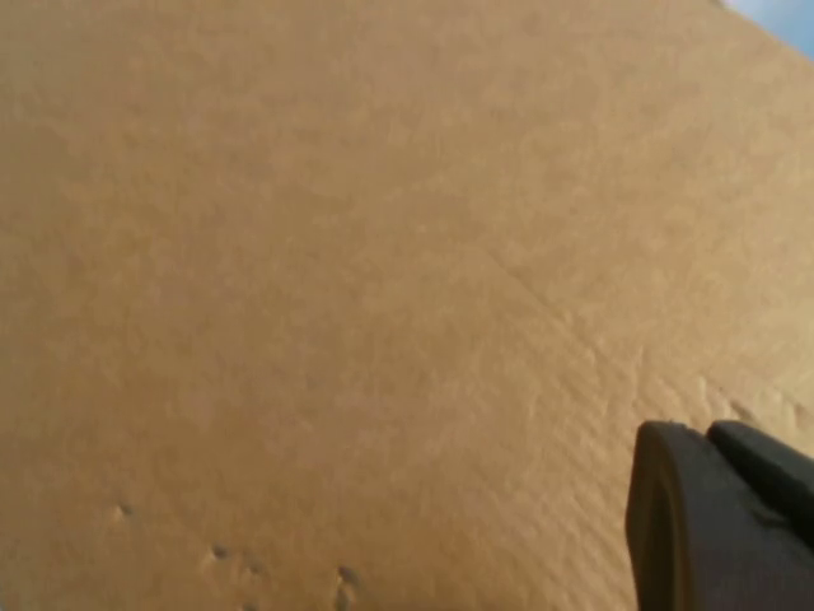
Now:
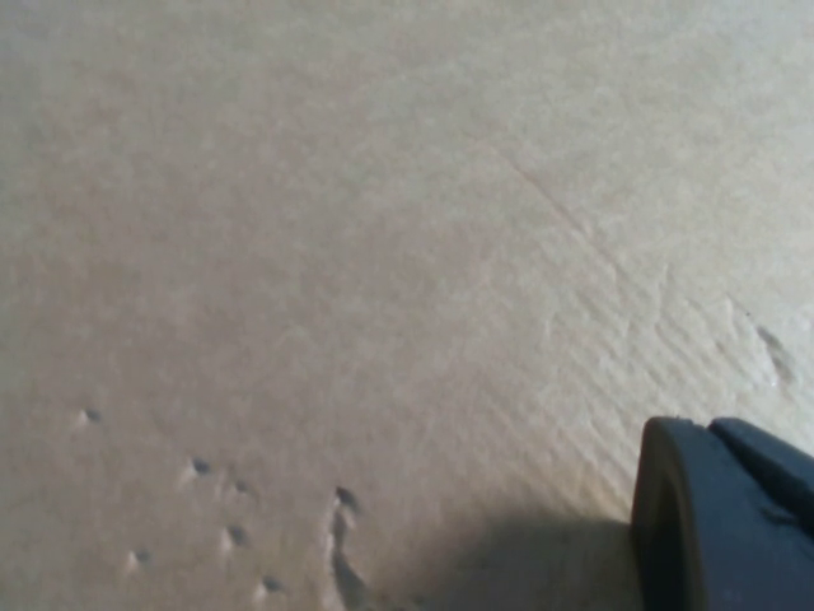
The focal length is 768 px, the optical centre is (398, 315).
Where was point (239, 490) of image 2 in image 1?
[253, 572]
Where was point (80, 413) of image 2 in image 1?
[116, 508]
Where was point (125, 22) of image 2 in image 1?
[153, 162]
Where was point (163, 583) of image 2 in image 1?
out of view
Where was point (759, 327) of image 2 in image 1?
[732, 401]
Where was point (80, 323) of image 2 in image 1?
[116, 429]
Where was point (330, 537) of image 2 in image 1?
out of view
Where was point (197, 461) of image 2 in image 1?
[216, 547]
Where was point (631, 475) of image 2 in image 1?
[611, 545]
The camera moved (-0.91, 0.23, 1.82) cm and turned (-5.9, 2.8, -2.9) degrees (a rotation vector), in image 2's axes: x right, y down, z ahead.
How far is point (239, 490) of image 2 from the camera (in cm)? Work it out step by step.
In image 1: (253, 572)
Lens distortion: small
Without the rotation = (253, 572) rotated by (5.9, -2.8, 2.9) degrees = (208, 481)
Disparity in x = 208 − 239 = -31 px
Pixels from centre = 208 − 398 = -190 px
Depth = (focal length × move right − pixels from centre × move ahead) / disparity = (768 × (-0.91) − (-190) × 1.82) / (-31) = (-698.88 − (-345.8)) / (-31) = -353.08 / (-31) = 11.4 cm
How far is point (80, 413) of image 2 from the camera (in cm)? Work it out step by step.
In image 1: (116, 508)
Lens distortion: small
Without the rotation = (116, 508) rotated by (5.9, -2.8, 2.9) degrees = (71, 413)
Disparity in x = 71 − 80 = -9 px, too small to triangulate
Depth by eye ≈ 12.0 cm
